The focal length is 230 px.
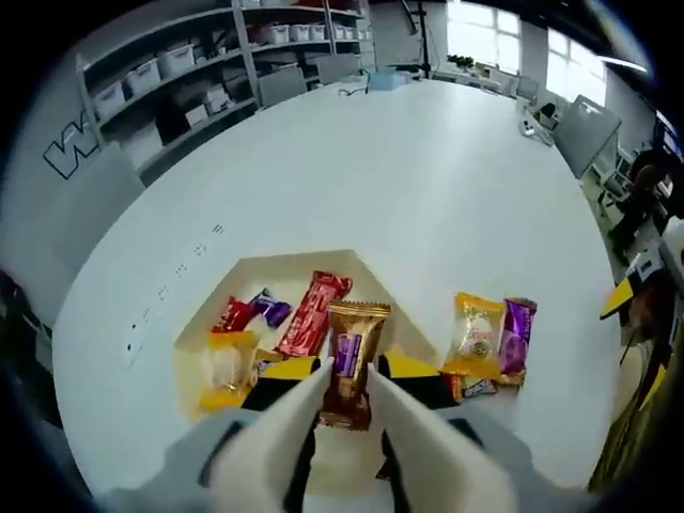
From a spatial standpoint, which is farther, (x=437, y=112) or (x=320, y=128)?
(x=437, y=112)

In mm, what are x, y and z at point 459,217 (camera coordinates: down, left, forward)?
(-49, -138, 250)

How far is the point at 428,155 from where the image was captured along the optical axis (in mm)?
354

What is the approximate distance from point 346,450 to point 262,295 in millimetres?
150

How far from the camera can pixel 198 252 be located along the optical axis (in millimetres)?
266

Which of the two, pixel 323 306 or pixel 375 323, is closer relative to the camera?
pixel 375 323

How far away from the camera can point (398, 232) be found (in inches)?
9.64

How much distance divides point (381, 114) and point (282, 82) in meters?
1.816

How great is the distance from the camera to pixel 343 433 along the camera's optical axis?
0.125 meters

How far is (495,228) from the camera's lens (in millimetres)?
233

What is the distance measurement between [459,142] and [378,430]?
1.620 ft

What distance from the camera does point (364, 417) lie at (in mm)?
101

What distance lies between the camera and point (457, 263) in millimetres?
210

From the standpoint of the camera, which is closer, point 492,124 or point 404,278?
point 404,278

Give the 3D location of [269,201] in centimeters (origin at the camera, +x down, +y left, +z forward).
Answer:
(-8.2, 11.3, 31.3)

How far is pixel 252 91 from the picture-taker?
1.511 m

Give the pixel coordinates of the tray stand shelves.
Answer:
(182, 75)

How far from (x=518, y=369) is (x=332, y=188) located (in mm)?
307

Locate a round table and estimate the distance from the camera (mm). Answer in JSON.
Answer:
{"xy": [407, 182], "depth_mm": 304}
